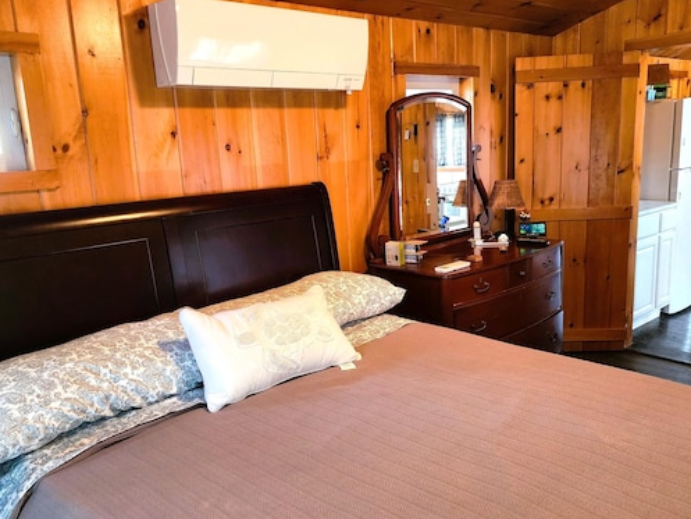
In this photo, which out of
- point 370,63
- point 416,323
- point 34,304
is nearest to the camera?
point 34,304

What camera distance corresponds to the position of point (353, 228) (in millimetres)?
2973

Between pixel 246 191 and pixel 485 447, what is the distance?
150cm

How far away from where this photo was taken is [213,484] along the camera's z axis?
4.33 ft

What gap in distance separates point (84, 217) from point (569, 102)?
287 centimetres

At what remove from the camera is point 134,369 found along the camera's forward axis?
1.67 meters

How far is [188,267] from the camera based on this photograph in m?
2.20

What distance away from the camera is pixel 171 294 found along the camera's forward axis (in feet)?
7.06

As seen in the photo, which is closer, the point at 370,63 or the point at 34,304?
the point at 34,304

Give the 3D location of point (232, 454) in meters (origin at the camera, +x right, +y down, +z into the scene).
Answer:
(-0.28, 0.48, 1.45)

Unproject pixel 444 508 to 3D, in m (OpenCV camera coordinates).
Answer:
(0.20, 0.50, 1.19)

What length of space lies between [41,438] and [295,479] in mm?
660

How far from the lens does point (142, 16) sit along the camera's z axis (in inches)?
83.8

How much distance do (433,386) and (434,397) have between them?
8cm

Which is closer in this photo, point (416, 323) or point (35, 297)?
point (35, 297)

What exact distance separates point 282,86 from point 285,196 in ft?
1.52

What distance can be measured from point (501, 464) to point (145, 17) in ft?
6.25

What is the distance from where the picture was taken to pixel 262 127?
2.54 meters

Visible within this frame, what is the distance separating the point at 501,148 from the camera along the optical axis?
3723 mm

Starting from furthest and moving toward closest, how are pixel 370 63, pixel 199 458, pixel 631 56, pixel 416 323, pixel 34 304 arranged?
1. pixel 631 56
2. pixel 370 63
3. pixel 416 323
4. pixel 34 304
5. pixel 199 458

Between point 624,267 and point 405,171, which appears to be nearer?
point 405,171

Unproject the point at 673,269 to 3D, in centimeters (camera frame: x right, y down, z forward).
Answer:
(244, 7, 439)

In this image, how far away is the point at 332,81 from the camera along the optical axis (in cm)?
254
